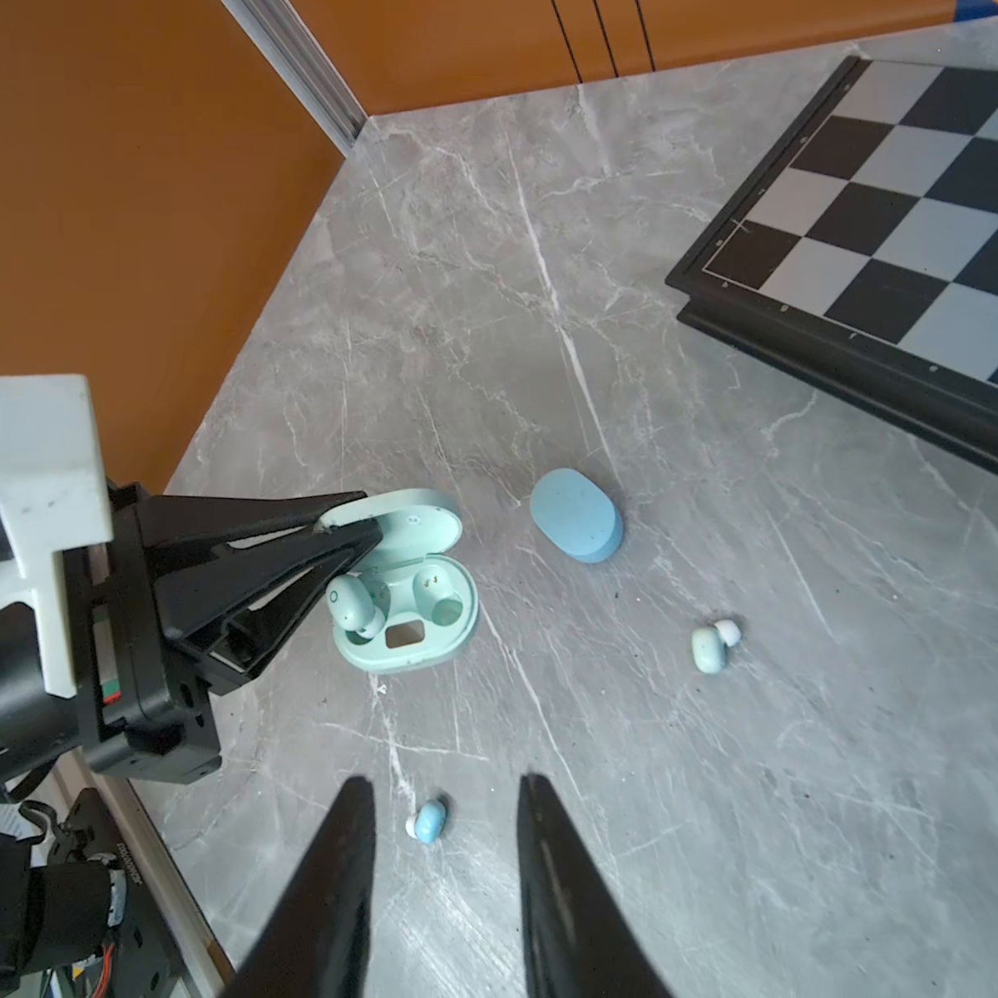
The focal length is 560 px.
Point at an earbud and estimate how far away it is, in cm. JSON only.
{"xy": [354, 611], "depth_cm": 21.6}
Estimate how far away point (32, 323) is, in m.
0.57
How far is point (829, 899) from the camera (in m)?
0.23
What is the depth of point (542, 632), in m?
0.34
